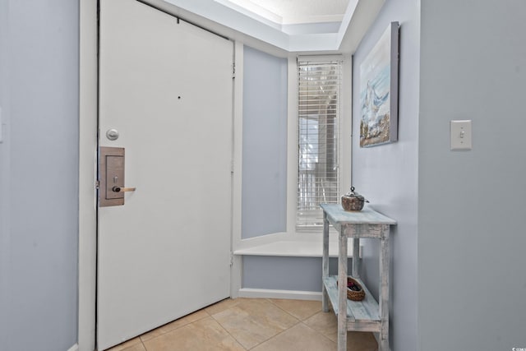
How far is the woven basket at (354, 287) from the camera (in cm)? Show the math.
Endpoints: (352, 277), (352, 300)
Actual size ≈ 14.2 cm
Size in the image = 300 - 277 = 23 px
Focal length ≈ 260 px
Depth = focal length × actual size / size in the image = 260 × 14.2 / 23 = 160.5 cm
